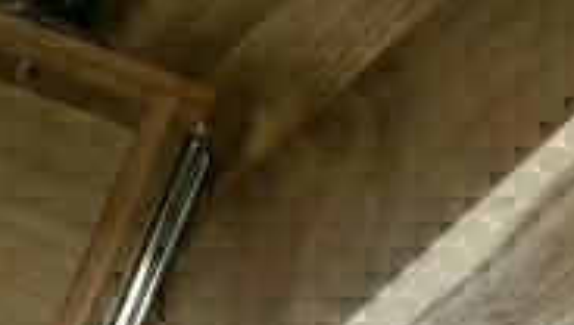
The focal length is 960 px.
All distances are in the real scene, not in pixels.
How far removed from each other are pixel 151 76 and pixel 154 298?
119mm

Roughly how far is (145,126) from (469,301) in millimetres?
156

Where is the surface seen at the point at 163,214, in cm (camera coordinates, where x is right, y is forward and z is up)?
(-4.4, 34.2, -1.8)

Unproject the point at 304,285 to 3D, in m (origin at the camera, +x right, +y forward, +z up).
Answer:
(0.007, 0.391, -0.050)

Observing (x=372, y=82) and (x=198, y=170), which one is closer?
(x=198, y=170)

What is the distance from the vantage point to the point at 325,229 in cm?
39.5

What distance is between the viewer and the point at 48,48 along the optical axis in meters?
0.313

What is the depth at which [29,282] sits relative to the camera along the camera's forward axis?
1.249 feet

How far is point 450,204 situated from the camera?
1.291ft

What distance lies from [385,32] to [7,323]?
19.4 cm

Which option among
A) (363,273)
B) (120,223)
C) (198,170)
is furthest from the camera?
(363,273)

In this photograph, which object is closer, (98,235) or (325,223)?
(98,235)

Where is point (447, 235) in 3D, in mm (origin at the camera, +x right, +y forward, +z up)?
(65, 391, -29)

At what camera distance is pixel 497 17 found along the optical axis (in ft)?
1.335

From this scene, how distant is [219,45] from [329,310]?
121 mm

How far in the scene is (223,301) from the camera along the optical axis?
0.392m

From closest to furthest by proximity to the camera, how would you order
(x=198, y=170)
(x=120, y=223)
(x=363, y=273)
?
(x=120, y=223), (x=198, y=170), (x=363, y=273)

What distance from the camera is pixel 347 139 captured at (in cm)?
40.1

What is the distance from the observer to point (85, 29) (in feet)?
1.118

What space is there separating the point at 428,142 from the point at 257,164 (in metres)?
0.072

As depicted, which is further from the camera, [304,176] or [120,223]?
[304,176]

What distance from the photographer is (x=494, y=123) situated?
0.399m
